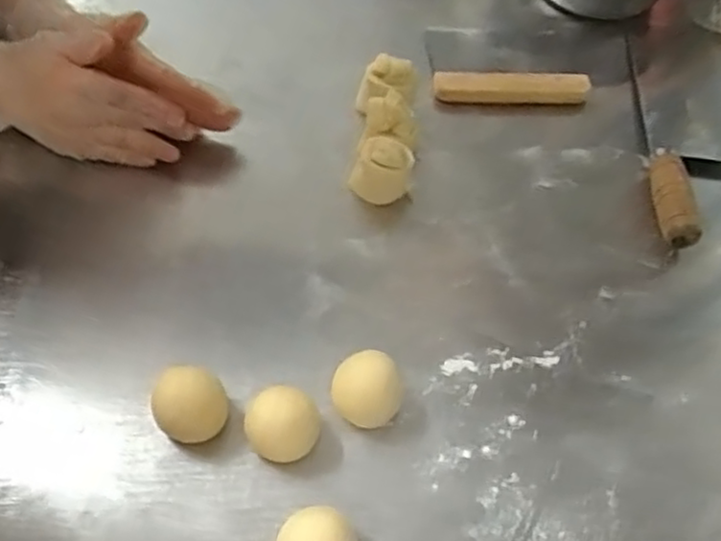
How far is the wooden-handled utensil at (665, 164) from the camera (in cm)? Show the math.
Endpoints: (626, 35), (679, 250)
True size ≈ 20.0 cm
Size in pixels = sqrt((679 - 626)^2 + (250 - 35)^2) = 221 px
Focal length ≈ 700 px
Distance = focal length * true size / size in pixels = 700 * 20.0 / 221 = 63.3 cm
